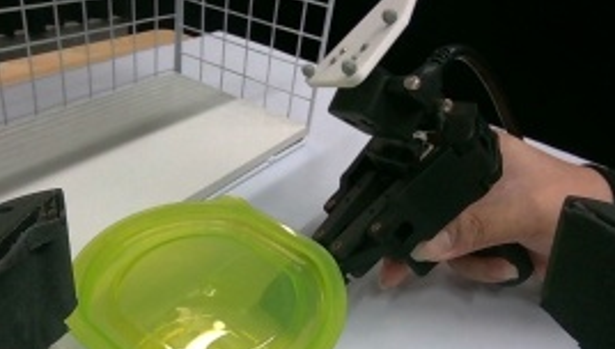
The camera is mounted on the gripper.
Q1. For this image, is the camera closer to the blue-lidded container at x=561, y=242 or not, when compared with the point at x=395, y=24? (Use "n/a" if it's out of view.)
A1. n/a

